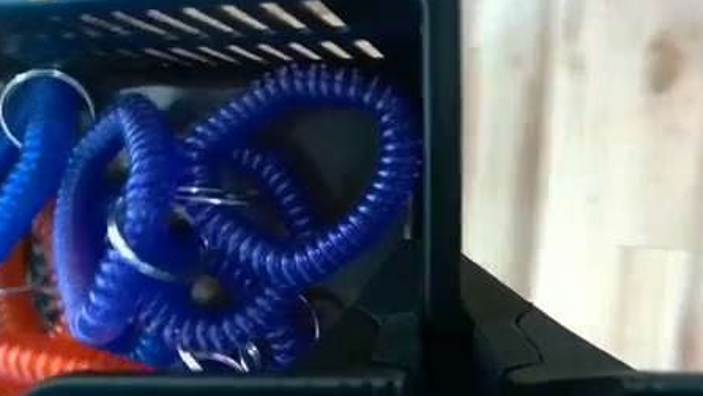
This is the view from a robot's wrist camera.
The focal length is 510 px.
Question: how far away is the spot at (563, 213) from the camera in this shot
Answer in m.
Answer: 0.307 m, roughly.

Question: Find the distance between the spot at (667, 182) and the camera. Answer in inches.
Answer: Roughly 11.5 in.

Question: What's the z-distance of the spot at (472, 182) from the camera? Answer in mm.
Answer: Roughly 315 mm.

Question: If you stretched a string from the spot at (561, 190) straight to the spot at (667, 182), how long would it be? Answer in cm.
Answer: About 6.1 cm apart.

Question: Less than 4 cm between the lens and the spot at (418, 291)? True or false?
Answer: false

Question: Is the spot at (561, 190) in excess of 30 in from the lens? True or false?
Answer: false

